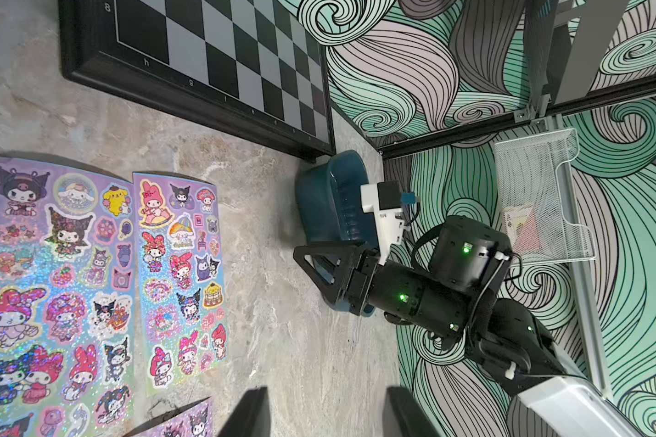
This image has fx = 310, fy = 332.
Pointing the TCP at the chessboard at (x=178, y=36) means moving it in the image up.
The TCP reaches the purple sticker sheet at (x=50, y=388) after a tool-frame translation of 17.4 centimeters to the left, 8.5 centimeters down and 6.7 centimeters forward.
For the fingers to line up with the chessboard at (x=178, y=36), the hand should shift 12.9 centimeters to the left.
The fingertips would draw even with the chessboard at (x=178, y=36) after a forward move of 24.5 centimeters.
